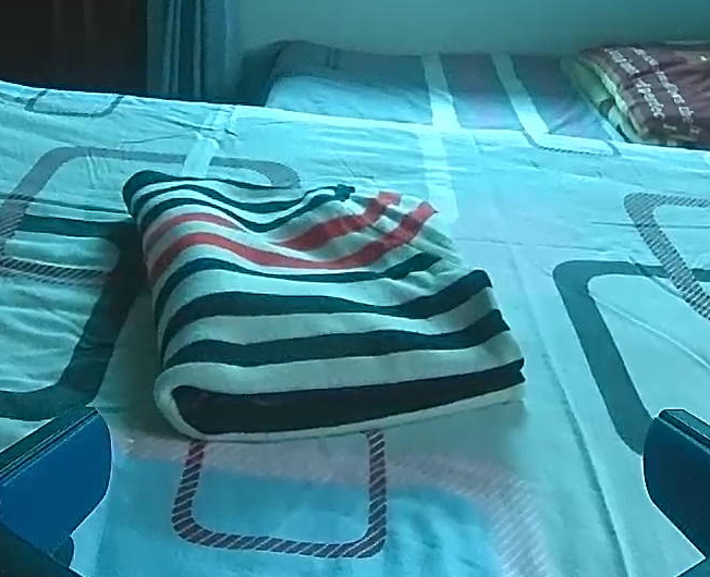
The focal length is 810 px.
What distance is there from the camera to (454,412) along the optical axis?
19.22 inches

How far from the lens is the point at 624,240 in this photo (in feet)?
2.295

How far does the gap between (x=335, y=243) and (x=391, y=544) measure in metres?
0.248

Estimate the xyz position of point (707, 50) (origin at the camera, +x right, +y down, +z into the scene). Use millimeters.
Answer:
(944, -625, 1965)

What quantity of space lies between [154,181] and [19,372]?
22.2cm

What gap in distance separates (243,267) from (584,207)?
379 millimetres

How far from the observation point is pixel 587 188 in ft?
2.578

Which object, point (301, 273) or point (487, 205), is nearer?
point (301, 273)

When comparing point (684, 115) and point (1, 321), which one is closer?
point (1, 321)

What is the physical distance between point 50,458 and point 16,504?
1.2 cm

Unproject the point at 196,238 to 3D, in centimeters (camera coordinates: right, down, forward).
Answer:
(-10.5, -3.2, 53.1)

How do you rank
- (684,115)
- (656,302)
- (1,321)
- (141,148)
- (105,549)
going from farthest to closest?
(684,115) > (141,148) > (656,302) > (1,321) > (105,549)

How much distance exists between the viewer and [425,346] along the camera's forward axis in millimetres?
478

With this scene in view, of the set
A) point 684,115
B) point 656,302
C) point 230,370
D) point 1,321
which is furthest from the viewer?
point 684,115

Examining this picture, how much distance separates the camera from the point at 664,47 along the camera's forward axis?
1974 millimetres

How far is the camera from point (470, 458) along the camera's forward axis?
45.5 cm

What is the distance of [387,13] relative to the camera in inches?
87.26

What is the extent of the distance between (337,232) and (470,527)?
0.256 meters

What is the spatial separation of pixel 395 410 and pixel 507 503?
0.088 meters

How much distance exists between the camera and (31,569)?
77 millimetres

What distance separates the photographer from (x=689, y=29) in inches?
87.41

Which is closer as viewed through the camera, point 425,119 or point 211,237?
point 211,237

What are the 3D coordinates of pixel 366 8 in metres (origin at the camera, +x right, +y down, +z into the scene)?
(0.030, -0.791, 2.208)
